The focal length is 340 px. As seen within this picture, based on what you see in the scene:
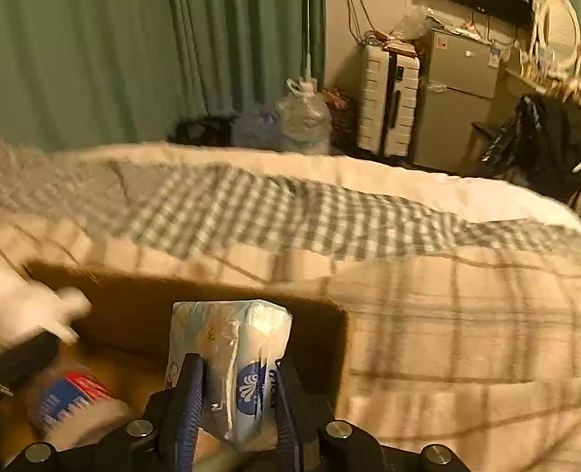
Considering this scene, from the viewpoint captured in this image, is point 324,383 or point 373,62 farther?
point 373,62

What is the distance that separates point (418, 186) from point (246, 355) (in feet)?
1.696

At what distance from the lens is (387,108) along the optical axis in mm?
1636

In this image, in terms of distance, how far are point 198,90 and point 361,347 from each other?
2.230m

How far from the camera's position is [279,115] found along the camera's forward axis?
1550 millimetres

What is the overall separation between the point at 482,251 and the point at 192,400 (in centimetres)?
25.3

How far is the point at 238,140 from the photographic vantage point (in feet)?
5.906

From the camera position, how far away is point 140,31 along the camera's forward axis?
1.417 meters

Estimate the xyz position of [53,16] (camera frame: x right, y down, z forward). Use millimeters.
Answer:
(-798, -855, 806)

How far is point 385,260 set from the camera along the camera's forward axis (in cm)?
25.1

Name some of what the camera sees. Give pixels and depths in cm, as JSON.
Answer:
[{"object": "tissue pack", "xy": [231, 354], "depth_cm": 10.0}]

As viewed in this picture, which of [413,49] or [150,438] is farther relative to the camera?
[413,49]

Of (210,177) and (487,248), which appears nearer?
(487,248)

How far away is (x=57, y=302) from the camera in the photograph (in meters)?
0.136

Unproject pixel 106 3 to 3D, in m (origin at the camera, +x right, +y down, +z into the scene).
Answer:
(-0.754, -1.097, 1.083)

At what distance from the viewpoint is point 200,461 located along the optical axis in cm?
15.1

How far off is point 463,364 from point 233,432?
171mm

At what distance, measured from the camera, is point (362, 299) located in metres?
0.235
